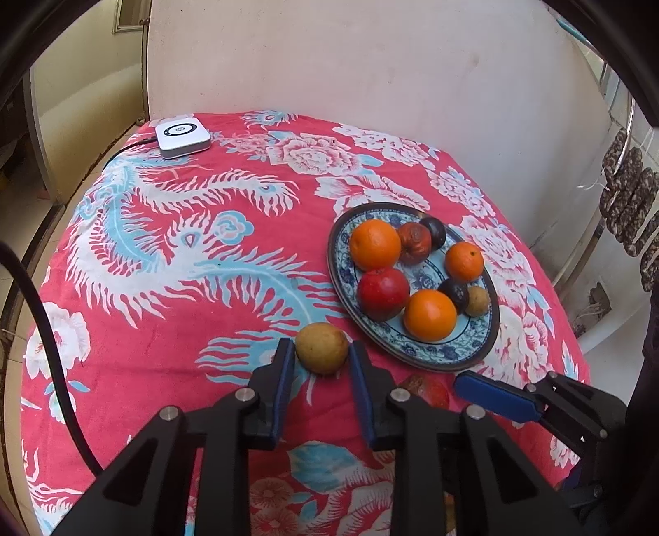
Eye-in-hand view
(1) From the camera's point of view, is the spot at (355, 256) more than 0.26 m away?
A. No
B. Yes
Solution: A.
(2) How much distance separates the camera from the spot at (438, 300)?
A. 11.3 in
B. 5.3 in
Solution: B.
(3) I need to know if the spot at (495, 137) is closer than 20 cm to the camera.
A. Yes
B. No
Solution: B.
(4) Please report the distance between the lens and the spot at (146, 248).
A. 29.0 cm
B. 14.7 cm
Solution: B.
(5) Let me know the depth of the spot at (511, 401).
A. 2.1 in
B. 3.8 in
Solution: B.
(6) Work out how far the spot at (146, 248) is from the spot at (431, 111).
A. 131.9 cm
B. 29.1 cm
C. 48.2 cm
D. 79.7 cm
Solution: C.
